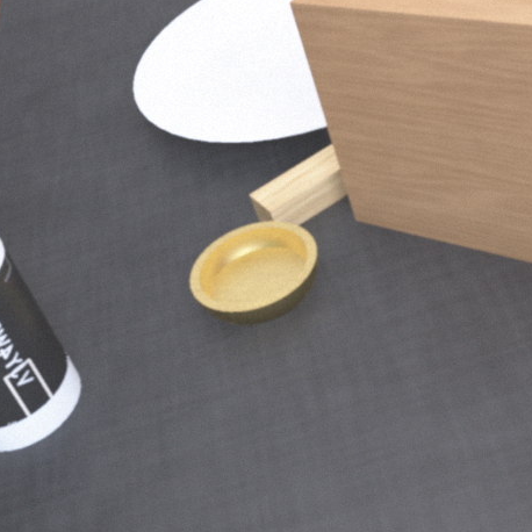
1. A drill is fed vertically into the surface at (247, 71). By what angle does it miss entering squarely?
0°
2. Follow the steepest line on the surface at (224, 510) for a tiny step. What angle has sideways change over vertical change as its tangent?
90°
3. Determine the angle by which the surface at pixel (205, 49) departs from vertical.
69°
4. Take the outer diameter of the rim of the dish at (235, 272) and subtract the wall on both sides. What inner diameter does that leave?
5 centimeters
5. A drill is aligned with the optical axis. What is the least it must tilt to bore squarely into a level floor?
52°
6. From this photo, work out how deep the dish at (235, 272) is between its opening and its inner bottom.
1 centimeter
